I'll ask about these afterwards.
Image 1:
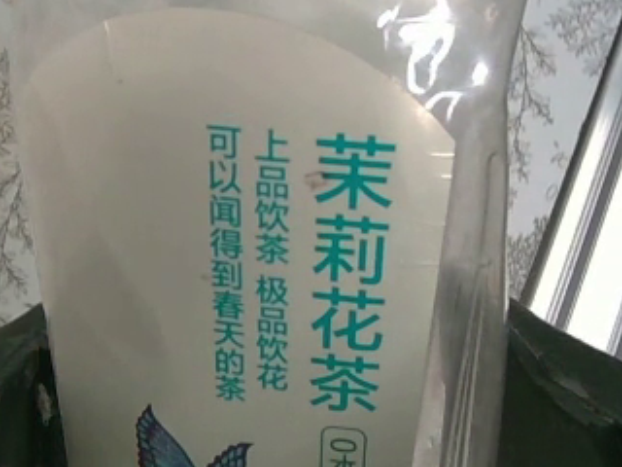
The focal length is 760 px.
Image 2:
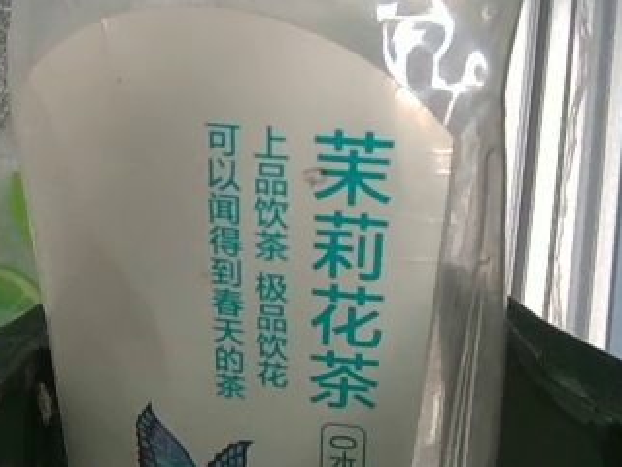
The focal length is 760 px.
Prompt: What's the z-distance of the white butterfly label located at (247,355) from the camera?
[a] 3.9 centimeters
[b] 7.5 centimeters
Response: [b]

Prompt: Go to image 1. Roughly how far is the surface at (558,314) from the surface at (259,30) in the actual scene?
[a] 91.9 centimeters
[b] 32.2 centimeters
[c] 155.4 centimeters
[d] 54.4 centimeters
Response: [b]

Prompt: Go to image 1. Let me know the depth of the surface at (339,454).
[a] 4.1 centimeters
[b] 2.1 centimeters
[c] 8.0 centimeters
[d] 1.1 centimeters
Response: [c]

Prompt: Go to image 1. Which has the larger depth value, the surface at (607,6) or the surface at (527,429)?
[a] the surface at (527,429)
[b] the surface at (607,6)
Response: [b]

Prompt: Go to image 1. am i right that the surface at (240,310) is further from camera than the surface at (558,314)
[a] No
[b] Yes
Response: [a]

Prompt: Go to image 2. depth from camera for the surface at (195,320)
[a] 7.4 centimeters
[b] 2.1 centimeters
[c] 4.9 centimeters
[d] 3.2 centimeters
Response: [a]

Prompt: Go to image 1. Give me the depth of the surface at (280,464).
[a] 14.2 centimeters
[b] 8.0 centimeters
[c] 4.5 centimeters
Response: [b]

